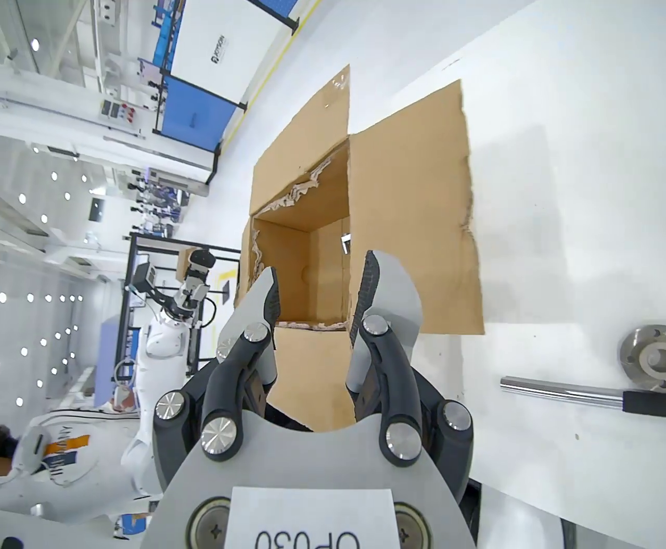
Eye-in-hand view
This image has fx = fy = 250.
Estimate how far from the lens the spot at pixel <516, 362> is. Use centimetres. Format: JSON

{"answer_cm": 26.1}

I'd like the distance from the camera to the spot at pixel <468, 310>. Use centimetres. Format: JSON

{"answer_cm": 18.3}

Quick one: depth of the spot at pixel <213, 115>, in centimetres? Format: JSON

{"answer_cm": 365.0}

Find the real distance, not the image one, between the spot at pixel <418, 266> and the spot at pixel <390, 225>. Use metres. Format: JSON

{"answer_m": 0.051}

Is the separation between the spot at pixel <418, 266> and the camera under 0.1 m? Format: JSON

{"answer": false}

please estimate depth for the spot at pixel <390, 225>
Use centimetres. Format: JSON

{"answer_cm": 24.2}

